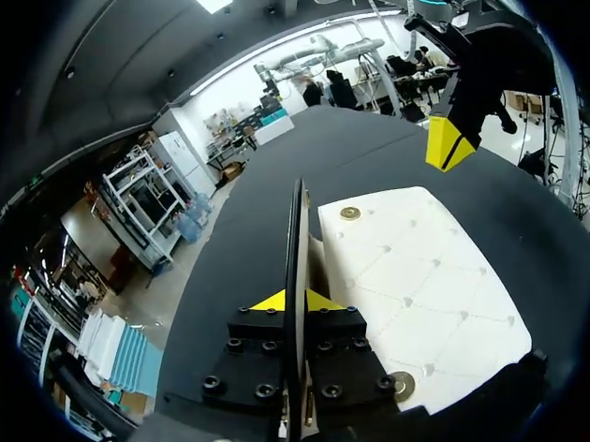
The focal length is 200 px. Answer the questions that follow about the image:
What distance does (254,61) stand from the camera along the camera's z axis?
4319mm

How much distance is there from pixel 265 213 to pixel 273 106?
201.90 inches

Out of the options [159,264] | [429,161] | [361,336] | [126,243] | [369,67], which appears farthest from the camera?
[369,67]

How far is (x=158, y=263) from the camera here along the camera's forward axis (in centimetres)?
296.2

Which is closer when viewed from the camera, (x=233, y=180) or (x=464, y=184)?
(x=464, y=184)

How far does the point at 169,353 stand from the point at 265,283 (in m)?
0.242

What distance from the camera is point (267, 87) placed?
4.641ft

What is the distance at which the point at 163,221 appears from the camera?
3319mm

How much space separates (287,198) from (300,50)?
131.8 centimetres

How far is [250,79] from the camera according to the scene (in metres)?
4.608

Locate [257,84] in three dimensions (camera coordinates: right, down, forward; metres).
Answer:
(-1.106, -3.939, 4.683)

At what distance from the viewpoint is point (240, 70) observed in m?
4.446

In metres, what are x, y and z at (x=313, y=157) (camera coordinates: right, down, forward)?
(0.058, -0.203, 0.614)

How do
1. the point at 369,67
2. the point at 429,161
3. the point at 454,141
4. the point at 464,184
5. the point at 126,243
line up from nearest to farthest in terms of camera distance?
1. the point at 454,141
2. the point at 429,161
3. the point at 464,184
4. the point at 126,243
5. the point at 369,67

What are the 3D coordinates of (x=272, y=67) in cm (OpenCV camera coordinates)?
(-17.9, -117.4, 118.2)

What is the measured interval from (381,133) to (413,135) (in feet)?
0.396

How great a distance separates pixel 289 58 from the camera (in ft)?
3.589

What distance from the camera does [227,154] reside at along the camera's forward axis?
5.341 meters

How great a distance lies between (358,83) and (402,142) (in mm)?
5090

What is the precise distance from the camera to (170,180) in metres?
3.830

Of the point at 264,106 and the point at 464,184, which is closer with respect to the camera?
the point at 464,184

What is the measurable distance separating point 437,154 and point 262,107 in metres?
5.606

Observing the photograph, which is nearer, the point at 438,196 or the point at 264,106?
the point at 438,196
